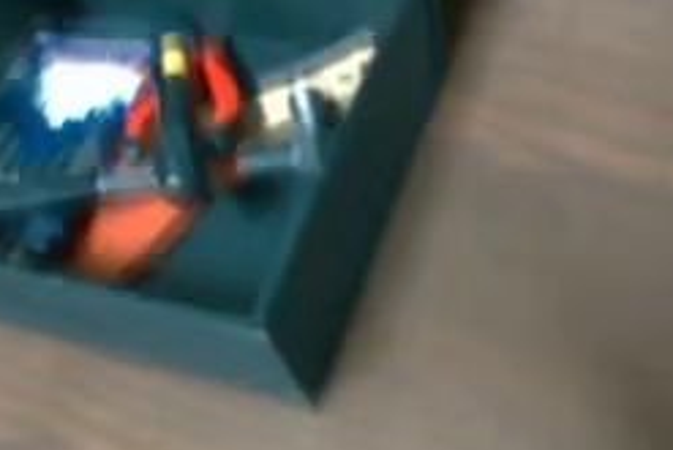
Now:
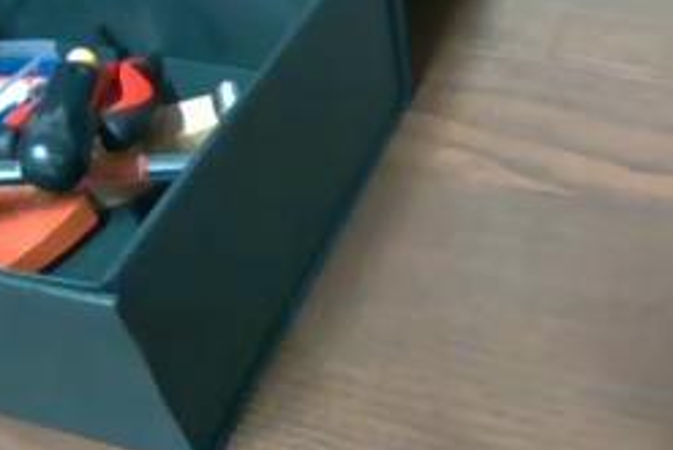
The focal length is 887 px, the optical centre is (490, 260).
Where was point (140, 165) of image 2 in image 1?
[238, 164]
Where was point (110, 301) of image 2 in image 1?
[262, 334]
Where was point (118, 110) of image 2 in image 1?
[218, 122]
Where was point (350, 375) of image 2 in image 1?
[412, 334]
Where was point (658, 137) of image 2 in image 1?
[653, 117]
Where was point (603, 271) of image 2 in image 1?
[603, 245]
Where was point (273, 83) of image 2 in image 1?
[351, 128]
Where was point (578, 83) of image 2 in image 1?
[588, 59]
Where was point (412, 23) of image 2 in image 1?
out of view
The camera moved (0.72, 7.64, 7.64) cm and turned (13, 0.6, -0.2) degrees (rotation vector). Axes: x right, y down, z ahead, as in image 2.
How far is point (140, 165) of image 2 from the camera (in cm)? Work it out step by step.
In image 1: (238, 164)
Lens distortion: small
With the camera's turn undone = (238, 164) rotated by (-13, -0.6, 0.2) degrees = (228, 365)
Parallax in y = 365 - 165 = 200 px
Pixels from centre = 365 - 260 = 105 px
Depth = (focal length · move down - pixels from centre · move ahead) / parallax = (887 · 7.64 - 105 · 7.64) / 200 = (6776.68 - 802.2) / 200 = 5974.48 / 200 = 29.9 cm
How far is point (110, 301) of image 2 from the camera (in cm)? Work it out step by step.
In image 1: (262, 334)
Lens distortion: small
With the camera's turn undone = (262, 334) rotated by (-13, -0.6, 0.2) degrees = (241, 544)
Parallax in y = 544 - 301 = 243 px
Pixels from centre = 544 - 260 = 284 px
Depth = (focal length · move down - pixels from centre · move ahead) / parallax = (887 · 7.64 - 284 · 7.64) / 243 = (6776.68 - 2169.76) / 243 = 4606.92 / 243 = 19.0 cm
